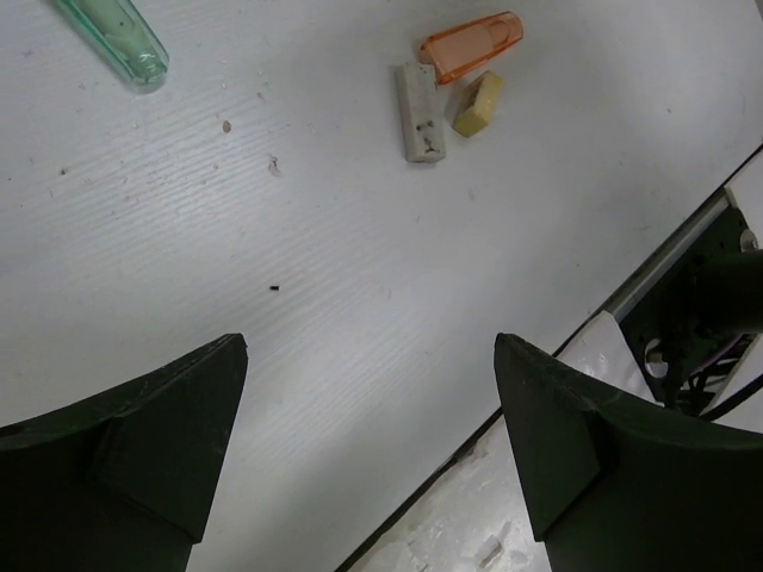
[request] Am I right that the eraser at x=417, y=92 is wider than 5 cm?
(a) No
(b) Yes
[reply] a
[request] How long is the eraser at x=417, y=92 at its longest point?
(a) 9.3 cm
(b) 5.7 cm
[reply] b
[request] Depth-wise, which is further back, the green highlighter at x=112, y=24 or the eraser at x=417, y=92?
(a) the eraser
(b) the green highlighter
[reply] a
